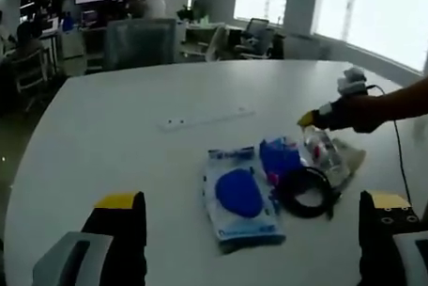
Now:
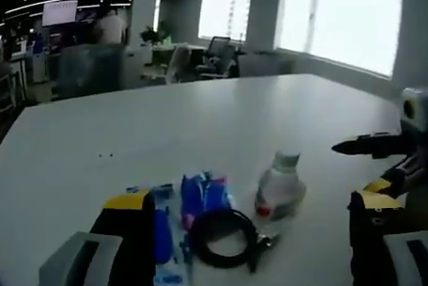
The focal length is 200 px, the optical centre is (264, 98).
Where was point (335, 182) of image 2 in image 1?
[383, 153]
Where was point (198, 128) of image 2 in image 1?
[262, 101]
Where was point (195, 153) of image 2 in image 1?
[265, 122]
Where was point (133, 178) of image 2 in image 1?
[209, 143]
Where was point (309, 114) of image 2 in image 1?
hidden
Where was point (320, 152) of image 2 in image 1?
hidden
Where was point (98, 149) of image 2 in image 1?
[163, 117]
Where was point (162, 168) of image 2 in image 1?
[238, 134]
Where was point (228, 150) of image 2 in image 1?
[294, 120]
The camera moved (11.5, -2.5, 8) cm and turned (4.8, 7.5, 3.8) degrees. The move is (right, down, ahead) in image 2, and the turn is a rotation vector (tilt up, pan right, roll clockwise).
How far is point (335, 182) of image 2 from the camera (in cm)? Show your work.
In image 1: (383, 153)
Lens distortion: too large to triangulate
Depth: about 42.6 cm
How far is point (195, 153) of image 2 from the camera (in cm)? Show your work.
In image 1: (265, 122)
Lens distortion: too large to triangulate
Depth: about 48.5 cm
